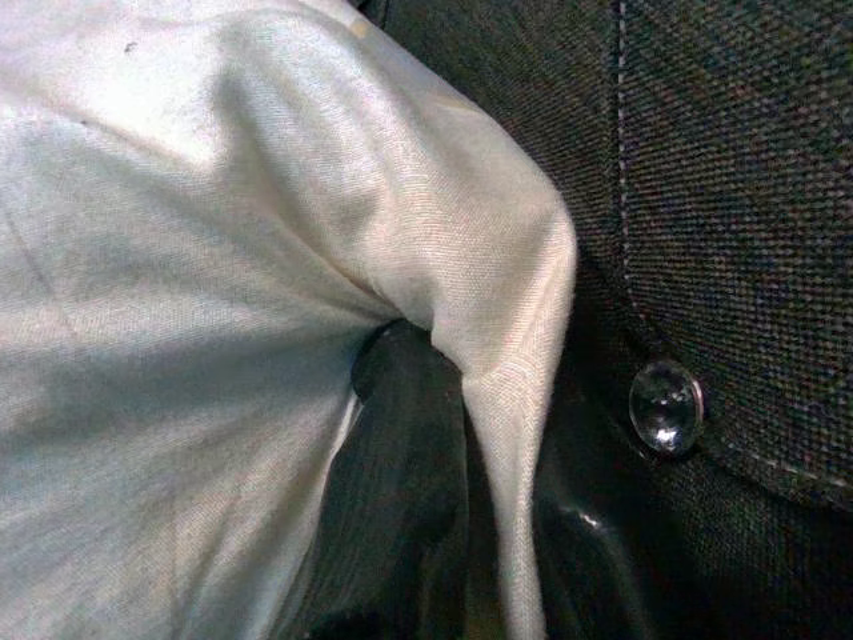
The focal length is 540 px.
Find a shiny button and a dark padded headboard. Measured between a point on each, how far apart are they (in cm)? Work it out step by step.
Shiny button: at (665, 404), depth ≈ 7.6 cm
Dark padded headboard: at (747, 174), depth ≈ 6.2 cm
Difference across the image ≈ 2.9 cm
Depth difference = 7.6 - 6.2 = 1.4 cm
Distance = √(difference across the image² + depth difference²) = √(2.9² + 1.4²) = 3.2 cm
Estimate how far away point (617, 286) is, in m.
0.077
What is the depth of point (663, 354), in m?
0.075
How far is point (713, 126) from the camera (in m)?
0.064
